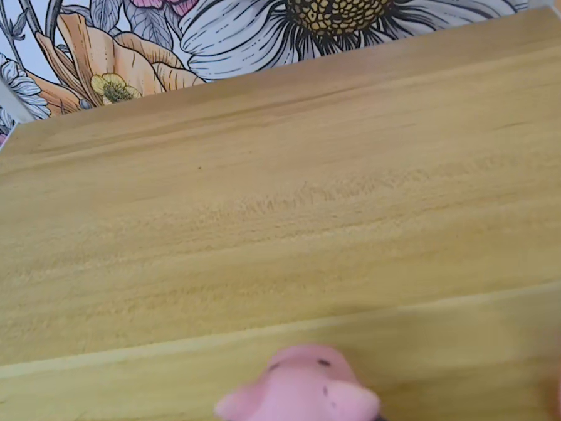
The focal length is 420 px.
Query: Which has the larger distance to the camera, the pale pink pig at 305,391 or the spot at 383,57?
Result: the spot at 383,57
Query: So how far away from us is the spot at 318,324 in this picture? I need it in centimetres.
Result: around 12.6 centimetres
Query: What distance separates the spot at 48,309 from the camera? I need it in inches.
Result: around 6.2 inches
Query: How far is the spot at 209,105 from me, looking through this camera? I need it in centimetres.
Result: around 21.3 centimetres
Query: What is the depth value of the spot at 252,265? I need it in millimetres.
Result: around 146 millimetres
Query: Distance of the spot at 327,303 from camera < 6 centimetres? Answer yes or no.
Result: no
